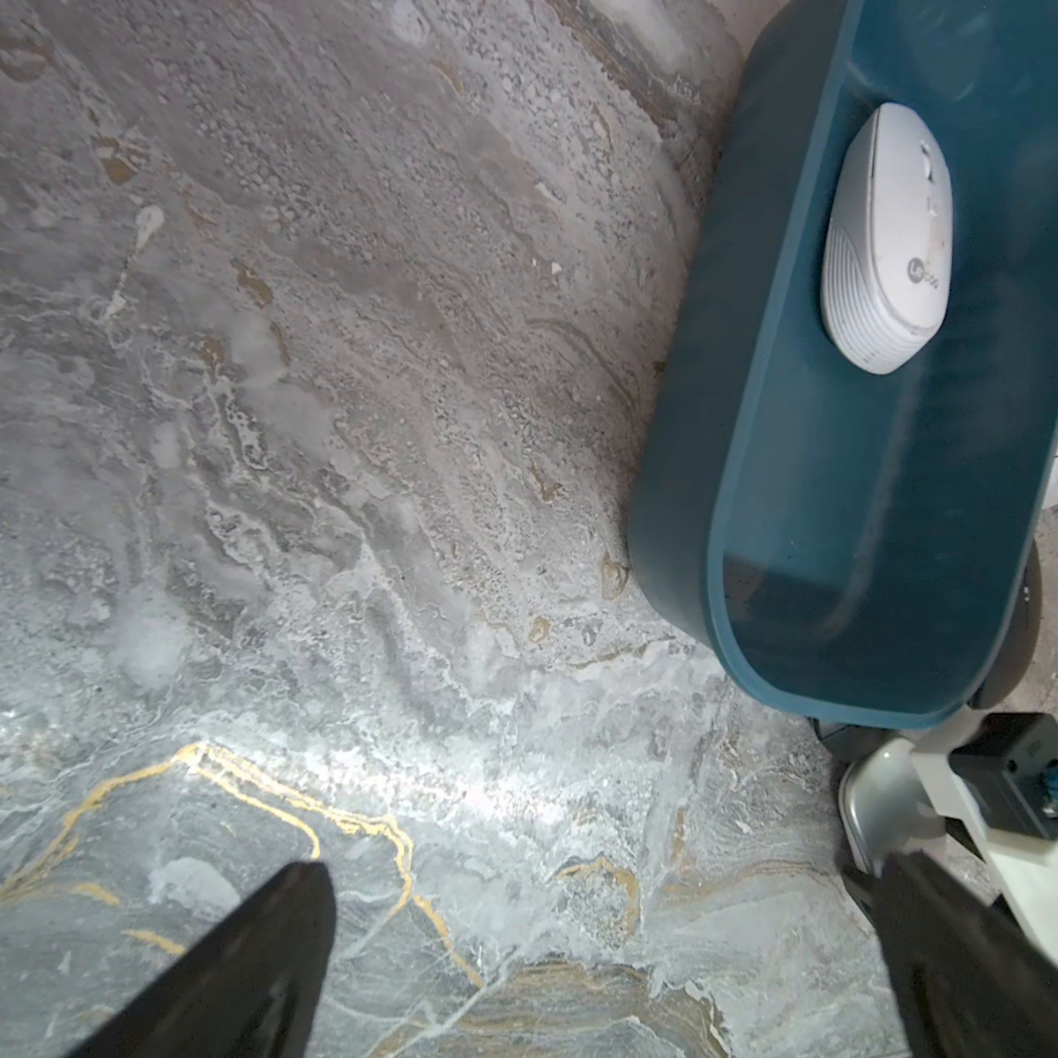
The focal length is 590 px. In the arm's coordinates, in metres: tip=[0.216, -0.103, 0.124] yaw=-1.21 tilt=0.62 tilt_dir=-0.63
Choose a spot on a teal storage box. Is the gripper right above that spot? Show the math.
Teal storage box: at (840, 494)
Going straight down, the gripper lands at: (428, 664)
Error right in the picture: about 0.179 m
Error up in the picture: about 0.045 m
Picture right, in the arm's axes = (cos(yaw), sin(yaw)) = (cos(-1.21), sin(-1.21)) = (0.353, -0.936)
Picture up, in the arm's axes = (-sin(yaw), cos(yaw)) = (0.936, 0.353)
Move = error right * picture right + error up * picture up = 0.179 * (0.353, -0.936) + 0.045 * (0.936, 0.353) = (0.105, -0.152) m
New position = tip + move = (0.216, -0.103) + (0.105, -0.152) = (0.321, -0.255) m
Length of the move = sqrt(0.105^2 + (-0.152)^2) = 0.185 m
Lined up (within 0.02 m)? 0.185 >= 0.02, so no
